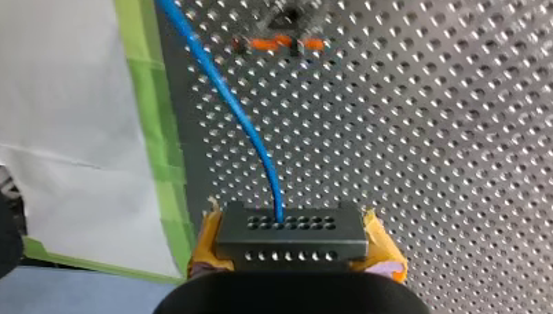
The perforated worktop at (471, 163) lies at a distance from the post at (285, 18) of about 21 centimetres.
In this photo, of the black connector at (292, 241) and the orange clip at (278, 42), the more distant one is the orange clip.
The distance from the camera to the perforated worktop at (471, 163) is 38 centimetres.
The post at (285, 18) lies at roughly 34 centimetres from the camera.
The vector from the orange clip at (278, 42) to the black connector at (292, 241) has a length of 27 centimetres.
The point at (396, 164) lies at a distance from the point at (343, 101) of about 8 centimetres.
